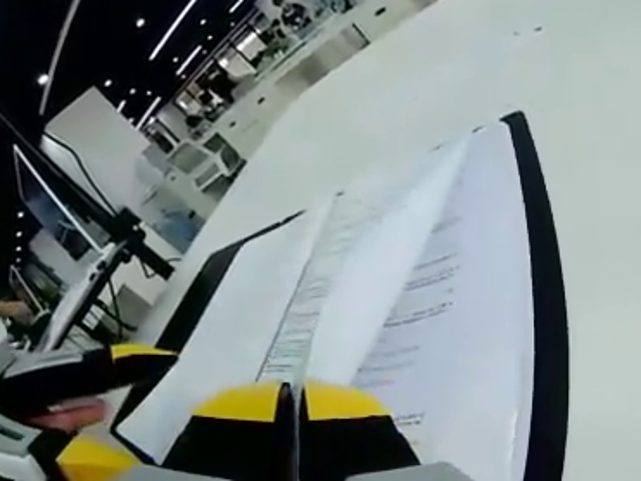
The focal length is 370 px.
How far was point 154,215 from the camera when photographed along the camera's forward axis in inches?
157.50

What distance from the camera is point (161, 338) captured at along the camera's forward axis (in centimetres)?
47.1

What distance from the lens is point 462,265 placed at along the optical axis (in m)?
0.20

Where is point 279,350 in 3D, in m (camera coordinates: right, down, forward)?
(-0.029, 0.081, 0.260)

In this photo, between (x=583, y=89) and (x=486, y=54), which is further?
(x=486, y=54)

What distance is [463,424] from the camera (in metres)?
0.13

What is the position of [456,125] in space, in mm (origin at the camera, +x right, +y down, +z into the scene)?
(131, -106, 317)

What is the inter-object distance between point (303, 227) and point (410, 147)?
0.14 m

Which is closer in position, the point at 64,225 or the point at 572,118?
the point at 572,118

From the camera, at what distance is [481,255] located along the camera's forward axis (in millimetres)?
192

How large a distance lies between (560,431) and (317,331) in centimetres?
17.1

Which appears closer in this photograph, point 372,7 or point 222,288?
point 222,288

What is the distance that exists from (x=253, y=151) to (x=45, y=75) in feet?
8.83

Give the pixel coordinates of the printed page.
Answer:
[443,279]

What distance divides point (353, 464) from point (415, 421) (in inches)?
3.68

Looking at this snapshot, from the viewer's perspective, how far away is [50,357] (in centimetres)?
20.2

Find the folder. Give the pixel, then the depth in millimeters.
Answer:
(536,319), 146 millimeters

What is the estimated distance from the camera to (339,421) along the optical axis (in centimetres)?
8.4

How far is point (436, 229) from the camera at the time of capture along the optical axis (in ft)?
0.77
